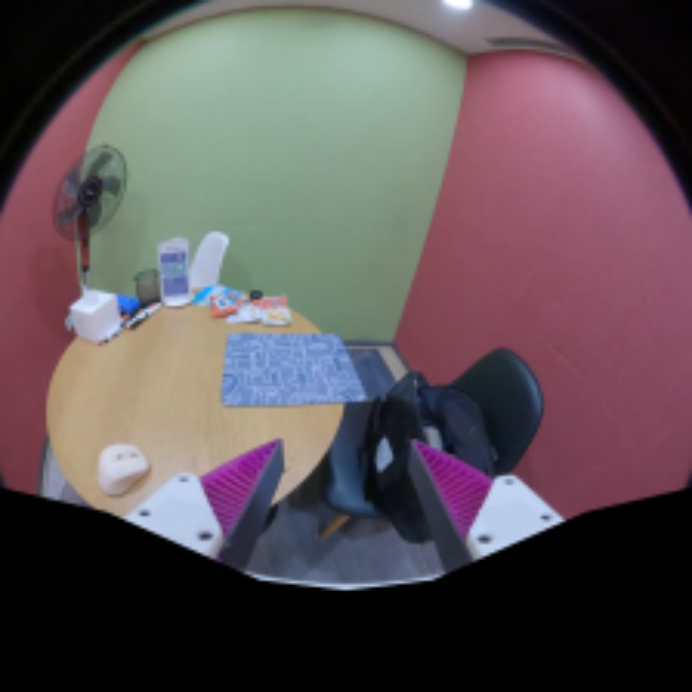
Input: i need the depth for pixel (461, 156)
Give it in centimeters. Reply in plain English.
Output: It's 123.4 cm away.
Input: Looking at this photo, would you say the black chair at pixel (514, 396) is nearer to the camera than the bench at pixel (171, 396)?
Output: No
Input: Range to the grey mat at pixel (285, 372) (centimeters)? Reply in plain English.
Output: Roughly 58.4 cm.
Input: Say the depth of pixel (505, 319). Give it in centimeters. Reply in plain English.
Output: About 111.9 cm from the camera.
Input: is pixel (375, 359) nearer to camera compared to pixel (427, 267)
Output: No
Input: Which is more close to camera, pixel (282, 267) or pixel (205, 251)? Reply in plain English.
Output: It looks like pixel (205, 251) is nearer.
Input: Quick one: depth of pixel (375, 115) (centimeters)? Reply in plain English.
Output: 110.6 cm or so.
